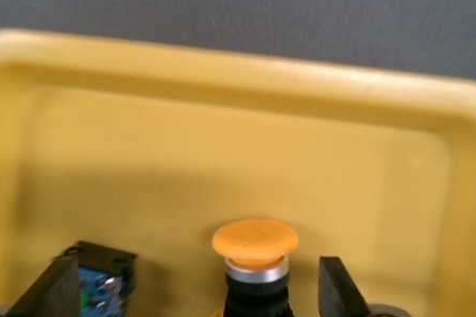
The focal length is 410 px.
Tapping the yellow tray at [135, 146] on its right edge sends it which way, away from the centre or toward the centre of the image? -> Away from the centre
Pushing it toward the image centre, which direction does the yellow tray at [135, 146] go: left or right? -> Right
